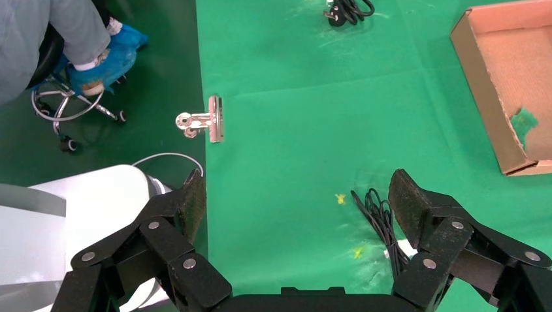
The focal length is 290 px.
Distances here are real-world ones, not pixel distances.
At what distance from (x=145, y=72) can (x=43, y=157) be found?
0.591m

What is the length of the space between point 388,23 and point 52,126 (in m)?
1.495

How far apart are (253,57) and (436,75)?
28.5cm

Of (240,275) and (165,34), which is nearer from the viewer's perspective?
(240,275)

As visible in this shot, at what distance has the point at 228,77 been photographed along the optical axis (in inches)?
17.61

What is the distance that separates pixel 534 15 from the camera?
0.436 m

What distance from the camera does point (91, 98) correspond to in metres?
1.325

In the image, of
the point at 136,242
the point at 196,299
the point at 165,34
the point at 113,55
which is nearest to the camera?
the point at 196,299

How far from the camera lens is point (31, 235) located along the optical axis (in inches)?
27.13

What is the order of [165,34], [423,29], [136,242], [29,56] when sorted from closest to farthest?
[136,242] → [423,29] → [29,56] → [165,34]

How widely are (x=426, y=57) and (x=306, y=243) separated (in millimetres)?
343

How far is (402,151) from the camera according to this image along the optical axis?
1.280ft

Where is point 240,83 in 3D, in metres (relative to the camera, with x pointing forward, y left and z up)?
(0.442, 0.056, 0.113)

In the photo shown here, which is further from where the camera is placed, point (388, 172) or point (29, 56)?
point (29, 56)

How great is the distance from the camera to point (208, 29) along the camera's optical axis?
48.6 centimetres

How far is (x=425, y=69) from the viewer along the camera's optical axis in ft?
1.437

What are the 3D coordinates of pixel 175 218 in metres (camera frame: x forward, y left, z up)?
(0.108, 0.038, -0.024)

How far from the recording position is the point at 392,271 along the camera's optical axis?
0.336 metres

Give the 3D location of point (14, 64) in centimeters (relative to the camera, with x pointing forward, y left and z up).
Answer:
(76.7, 70.4, 24.5)

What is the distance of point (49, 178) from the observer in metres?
1.233

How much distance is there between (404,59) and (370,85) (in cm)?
7.4

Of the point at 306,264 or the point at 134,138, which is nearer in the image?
the point at 306,264

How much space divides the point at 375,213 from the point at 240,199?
0.572 ft
